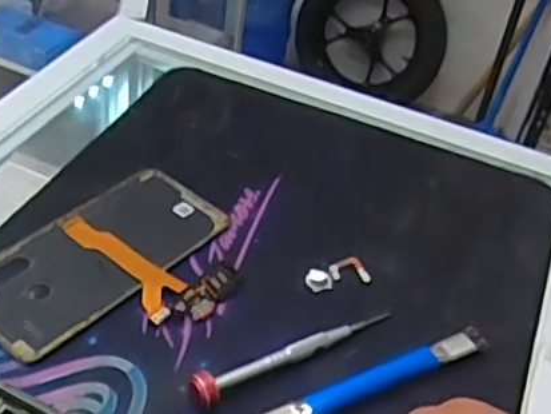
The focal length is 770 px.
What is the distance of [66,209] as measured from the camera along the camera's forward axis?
453 millimetres

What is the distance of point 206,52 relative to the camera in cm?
61.8

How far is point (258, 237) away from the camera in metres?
0.455

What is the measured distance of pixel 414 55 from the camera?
2.480m

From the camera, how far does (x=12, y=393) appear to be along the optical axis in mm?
186

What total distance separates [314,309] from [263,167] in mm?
124

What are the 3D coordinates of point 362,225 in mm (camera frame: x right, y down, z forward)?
(54, 11, 481)

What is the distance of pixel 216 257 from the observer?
0.439 meters

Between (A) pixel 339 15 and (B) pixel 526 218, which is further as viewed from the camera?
(A) pixel 339 15

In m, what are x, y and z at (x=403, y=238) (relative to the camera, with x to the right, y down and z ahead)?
(0.079, 0.019, 0.479)

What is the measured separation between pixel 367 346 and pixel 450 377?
0.044 meters

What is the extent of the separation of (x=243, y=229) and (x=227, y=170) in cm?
5.7

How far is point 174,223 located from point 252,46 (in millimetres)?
2095

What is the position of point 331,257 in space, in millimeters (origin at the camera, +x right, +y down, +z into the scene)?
(33, 29, 452)

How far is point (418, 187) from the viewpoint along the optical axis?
518mm

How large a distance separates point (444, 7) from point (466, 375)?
2195 mm

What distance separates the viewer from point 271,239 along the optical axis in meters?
0.455

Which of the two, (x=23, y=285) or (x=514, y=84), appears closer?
(x=23, y=285)

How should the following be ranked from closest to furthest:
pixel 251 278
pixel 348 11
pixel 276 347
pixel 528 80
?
pixel 276 347 → pixel 251 278 → pixel 528 80 → pixel 348 11

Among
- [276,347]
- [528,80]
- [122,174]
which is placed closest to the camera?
[276,347]

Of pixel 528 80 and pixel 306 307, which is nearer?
pixel 306 307

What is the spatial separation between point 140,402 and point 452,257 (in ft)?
0.702

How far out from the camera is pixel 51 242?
1.416 ft
